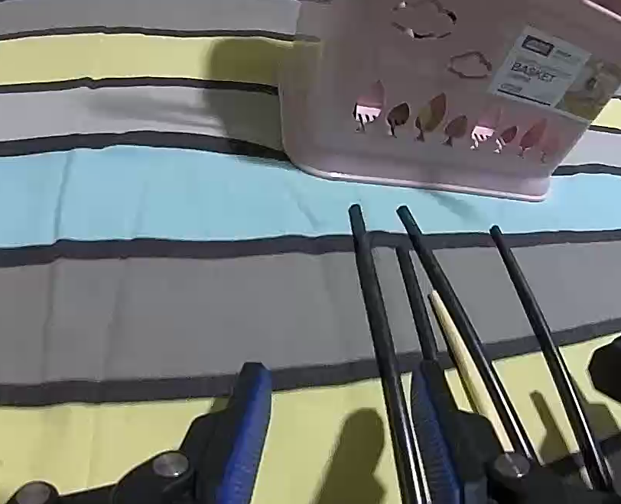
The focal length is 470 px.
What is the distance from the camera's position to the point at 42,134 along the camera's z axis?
6.99 inches

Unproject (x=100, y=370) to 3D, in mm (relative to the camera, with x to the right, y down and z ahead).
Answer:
(-65, 36, 131)

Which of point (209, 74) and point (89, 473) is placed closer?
point (89, 473)

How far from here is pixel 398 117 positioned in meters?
0.18

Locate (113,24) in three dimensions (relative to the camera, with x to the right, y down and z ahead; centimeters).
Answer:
(-11.8, -13.3, 23.7)

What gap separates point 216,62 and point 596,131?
265mm

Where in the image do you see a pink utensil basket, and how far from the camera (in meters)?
[445,73], 0.167 meters

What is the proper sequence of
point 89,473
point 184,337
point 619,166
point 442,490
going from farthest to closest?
point 619,166 > point 184,337 > point 89,473 > point 442,490

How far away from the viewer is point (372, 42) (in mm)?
156

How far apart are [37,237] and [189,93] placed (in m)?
0.10

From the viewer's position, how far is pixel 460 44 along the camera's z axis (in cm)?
15.5

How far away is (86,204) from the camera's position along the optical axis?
163mm

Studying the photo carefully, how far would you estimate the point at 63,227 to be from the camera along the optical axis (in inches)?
6.12

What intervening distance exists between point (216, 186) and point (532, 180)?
15.5cm

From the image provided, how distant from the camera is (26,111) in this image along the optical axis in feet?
0.60

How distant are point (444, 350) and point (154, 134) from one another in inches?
5.79

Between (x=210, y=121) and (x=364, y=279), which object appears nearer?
(x=364, y=279)

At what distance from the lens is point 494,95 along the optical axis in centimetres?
17.6
